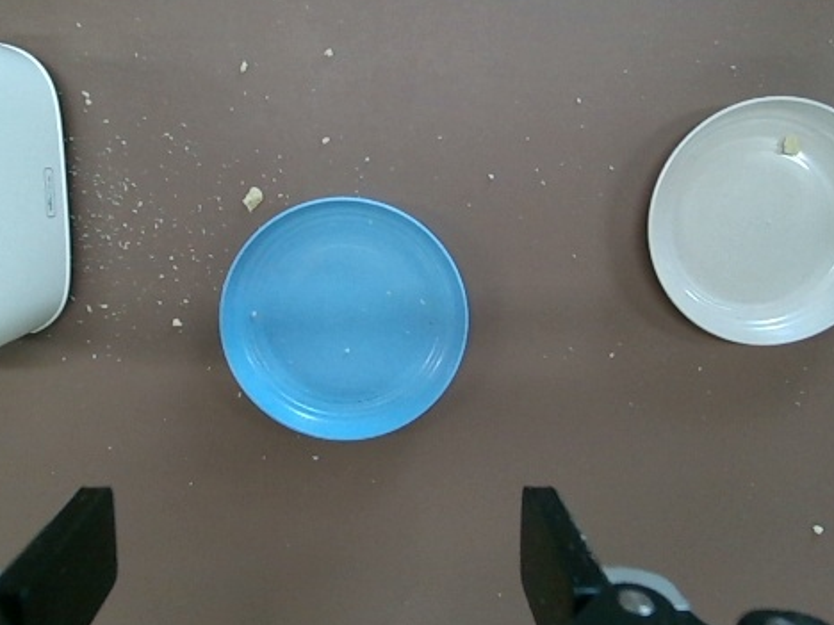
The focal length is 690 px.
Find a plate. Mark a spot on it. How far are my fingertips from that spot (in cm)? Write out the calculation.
Where the fingertips would meet: pixel (320, 502), depth ~ 16.4 cm
Plate: pixel (772, 219), depth ~ 54.7 cm
Ahead = object depth - fingertip depth = 54.7 - 16.4 = 38.3 cm
Right of the fingertips ~ 33.6 cm
Down from the fingertips ~ -7.9 cm
Distance = sqrt(ahead**2 + right**2 + down**2) = sqrt(38.3**2 + 33.6**2 + (-7.9)**2) = 51.6 cm
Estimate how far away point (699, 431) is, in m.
0.58
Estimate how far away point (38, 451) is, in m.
0.59
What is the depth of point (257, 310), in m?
0.57
